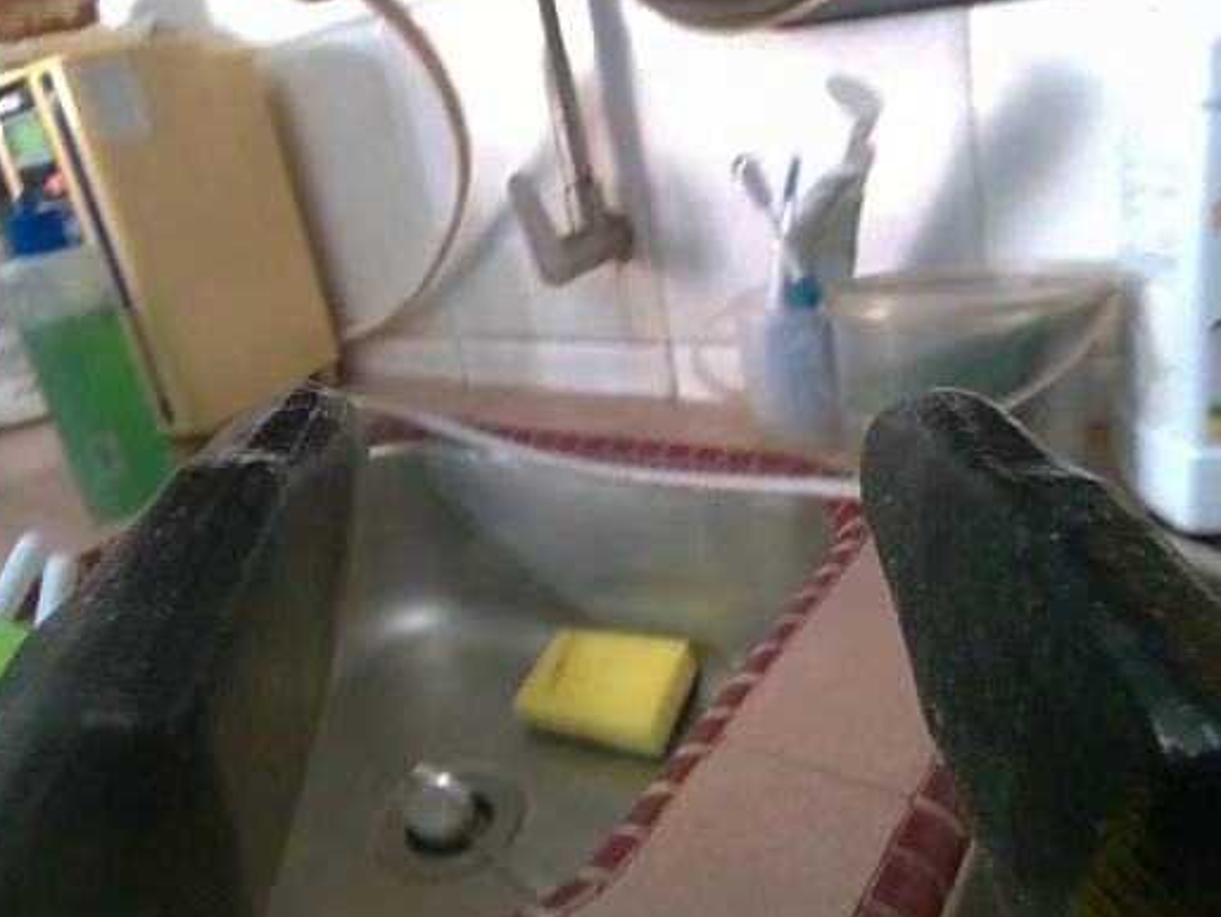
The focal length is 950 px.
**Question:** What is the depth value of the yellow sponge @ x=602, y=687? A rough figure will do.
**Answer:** 56 cm

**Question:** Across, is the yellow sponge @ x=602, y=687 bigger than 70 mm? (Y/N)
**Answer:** Y

